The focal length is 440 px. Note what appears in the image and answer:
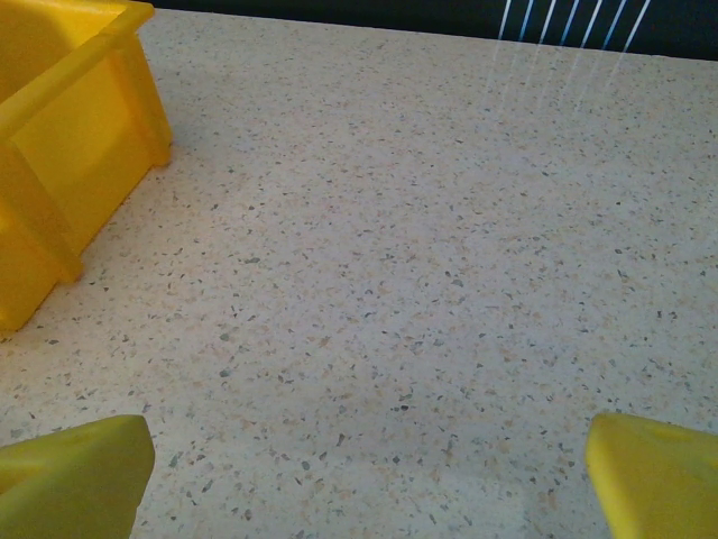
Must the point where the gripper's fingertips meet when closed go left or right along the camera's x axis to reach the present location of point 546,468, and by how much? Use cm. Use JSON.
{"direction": "right", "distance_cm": 6.7}

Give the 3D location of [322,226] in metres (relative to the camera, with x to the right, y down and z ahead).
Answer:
(-0.020, -0.025, 0.234)

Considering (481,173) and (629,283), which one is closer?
(629,283)

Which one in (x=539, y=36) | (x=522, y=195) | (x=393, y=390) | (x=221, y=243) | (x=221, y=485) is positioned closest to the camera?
(x=221, y=485)

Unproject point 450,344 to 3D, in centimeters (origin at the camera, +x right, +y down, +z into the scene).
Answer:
(3.9, 3.0, 19.1)

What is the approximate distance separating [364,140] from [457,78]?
0.366 feet

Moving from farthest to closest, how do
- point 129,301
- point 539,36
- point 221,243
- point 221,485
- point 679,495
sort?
point 539,36 → point 221,243 → point 129,301 → point 221,485 → point 679,495

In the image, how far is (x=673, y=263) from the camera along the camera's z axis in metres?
0.223

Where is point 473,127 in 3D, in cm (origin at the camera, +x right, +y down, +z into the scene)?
(7.7, -9.9, 29.6)

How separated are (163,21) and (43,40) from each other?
0.176 metres

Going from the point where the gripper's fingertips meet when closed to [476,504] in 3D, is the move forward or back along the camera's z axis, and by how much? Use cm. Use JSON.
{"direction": "forward", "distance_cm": 5.9}

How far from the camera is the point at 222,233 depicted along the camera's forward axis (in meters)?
0.229

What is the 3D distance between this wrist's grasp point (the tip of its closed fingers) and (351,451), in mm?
76

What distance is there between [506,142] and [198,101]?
0.703 ft

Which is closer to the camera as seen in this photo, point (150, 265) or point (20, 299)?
point (20, 299)

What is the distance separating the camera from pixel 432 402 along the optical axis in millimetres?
175

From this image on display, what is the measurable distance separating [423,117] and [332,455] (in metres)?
0.230

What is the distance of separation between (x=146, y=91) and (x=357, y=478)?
0.212 meters

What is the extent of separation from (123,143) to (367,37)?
0.790ft

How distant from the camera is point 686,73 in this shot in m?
0.351

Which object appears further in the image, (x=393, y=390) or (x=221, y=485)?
(x=393, y=390)

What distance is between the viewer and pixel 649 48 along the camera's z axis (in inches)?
15.11

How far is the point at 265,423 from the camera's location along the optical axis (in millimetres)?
168

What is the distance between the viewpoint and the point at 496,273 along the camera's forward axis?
0.710ft

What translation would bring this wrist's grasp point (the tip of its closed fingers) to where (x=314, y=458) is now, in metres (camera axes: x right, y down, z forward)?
(-0.018, 0.033, 0.067)

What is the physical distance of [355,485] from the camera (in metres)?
0.155

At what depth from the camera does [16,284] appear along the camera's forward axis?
18.1cm
